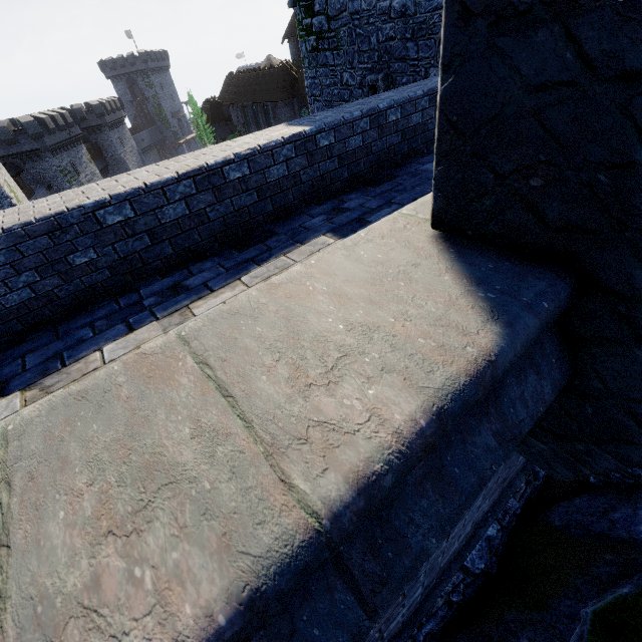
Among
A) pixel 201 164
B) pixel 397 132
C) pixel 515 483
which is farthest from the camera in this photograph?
pixel 397 132

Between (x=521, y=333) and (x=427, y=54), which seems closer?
(x=521, y=333)

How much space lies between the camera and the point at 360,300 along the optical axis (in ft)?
4.17

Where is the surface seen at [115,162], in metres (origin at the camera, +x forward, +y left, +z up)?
(57.25, 36.59, 28.36)

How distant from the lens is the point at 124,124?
6125 cm

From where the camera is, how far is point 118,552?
0.71m

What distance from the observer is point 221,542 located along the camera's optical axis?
2.27ft

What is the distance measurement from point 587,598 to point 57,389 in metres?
11.9

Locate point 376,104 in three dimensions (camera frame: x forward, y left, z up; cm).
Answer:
(515, -89, 347)

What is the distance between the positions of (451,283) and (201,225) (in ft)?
12.2

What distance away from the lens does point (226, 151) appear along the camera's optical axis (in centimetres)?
417

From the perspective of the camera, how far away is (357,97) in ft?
36.1

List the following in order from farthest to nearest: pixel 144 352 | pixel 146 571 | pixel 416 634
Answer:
pixel 416 634, pixel 144 352, pixel 146 571

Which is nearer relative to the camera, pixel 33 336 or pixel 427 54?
pixel 33 336

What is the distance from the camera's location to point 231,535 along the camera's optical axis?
2.30 feet

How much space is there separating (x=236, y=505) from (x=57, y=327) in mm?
3810

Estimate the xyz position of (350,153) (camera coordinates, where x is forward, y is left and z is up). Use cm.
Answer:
(516, -48, 268)

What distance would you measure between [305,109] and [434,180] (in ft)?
163

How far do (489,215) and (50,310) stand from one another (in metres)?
4.30

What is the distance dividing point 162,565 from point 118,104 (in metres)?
79.0

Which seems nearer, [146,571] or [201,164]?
[146,571]

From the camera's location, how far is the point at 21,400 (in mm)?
2725

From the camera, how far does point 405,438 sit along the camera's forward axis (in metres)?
0.83
